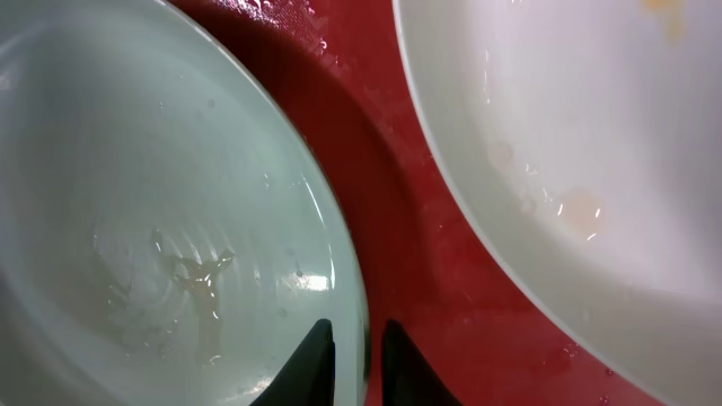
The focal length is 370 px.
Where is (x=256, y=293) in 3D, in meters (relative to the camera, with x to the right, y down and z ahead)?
(-0.031, 0.029, 0.114)

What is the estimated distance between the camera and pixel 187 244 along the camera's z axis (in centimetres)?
11.6

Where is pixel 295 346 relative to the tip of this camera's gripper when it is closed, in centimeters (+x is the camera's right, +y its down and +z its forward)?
(-2.0, 1.1, 2.0)

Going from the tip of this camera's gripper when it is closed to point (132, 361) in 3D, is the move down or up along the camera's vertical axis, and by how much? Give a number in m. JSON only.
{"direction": "down", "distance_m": 0.025}

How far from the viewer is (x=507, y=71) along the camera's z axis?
0.082m

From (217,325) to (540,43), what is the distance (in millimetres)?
122

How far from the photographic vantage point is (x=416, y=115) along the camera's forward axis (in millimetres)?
92

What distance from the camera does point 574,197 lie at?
0.086 meters

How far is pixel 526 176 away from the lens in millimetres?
88

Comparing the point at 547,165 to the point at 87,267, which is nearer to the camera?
the point at 547,165

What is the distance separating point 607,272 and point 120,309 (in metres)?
0.155

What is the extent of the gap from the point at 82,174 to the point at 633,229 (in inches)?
6.38

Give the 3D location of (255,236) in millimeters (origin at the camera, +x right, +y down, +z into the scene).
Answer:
(-30, 10, 109)

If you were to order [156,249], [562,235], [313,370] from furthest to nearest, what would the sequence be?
1. [156,249]
2. [562,235]
3. [313,370]

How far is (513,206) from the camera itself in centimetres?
8.9

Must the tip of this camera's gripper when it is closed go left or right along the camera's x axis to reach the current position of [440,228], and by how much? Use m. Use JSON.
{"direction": "right", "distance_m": 0.023}

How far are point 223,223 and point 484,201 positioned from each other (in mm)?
75

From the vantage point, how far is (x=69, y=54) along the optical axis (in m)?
0.109

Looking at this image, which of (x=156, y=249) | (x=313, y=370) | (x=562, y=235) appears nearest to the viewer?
(x=313, y=370)

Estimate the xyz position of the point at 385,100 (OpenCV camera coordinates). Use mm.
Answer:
(7, -26, 93)

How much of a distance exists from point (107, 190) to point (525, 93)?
5.09 inches

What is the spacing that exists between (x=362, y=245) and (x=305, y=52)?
54 millimetres

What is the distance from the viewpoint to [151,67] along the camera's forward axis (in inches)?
4.01

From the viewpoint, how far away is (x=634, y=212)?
8.3cm

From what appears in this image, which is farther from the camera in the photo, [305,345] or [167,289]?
[167,289]

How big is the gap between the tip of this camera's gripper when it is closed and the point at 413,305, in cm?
2.2

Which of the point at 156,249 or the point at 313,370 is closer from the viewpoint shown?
the point at 313,370
